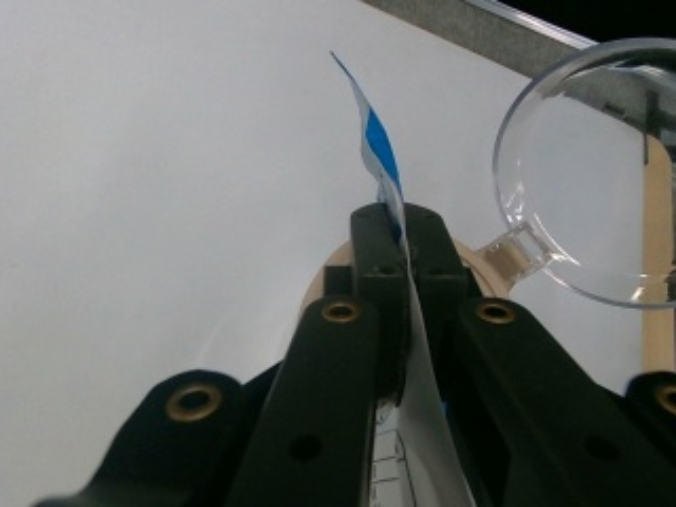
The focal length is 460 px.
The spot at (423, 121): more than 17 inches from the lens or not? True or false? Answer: false
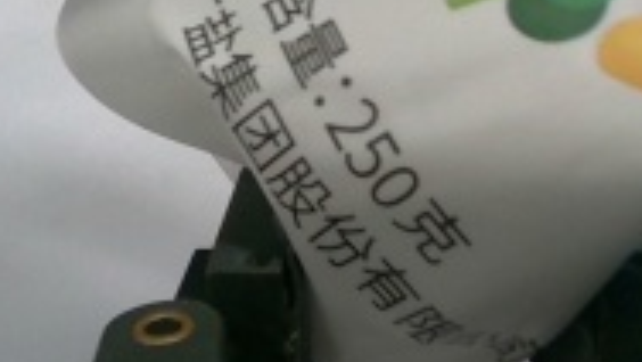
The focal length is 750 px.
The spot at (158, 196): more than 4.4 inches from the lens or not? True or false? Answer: true
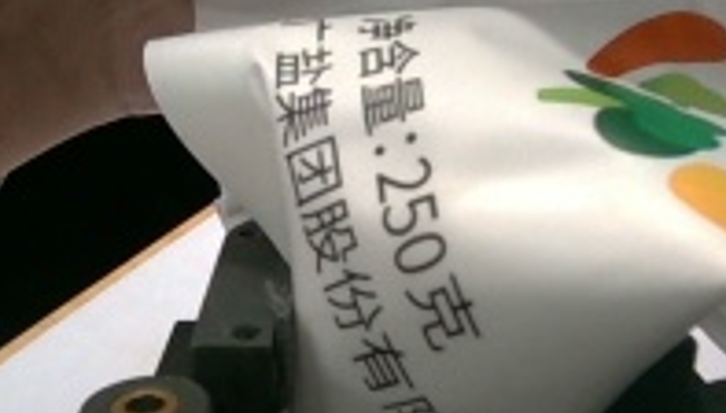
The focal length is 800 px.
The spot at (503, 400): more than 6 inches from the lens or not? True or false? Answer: false
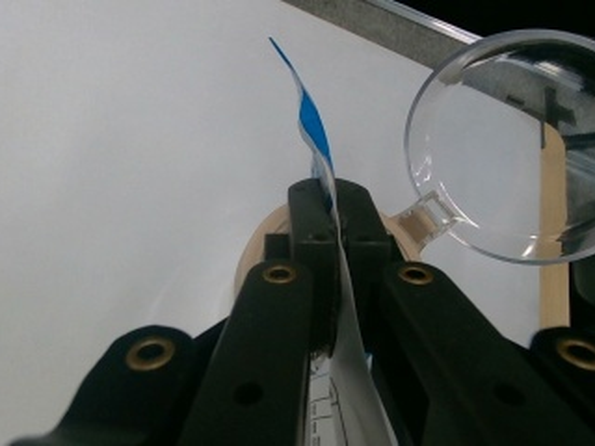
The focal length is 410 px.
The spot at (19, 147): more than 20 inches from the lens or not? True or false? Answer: false
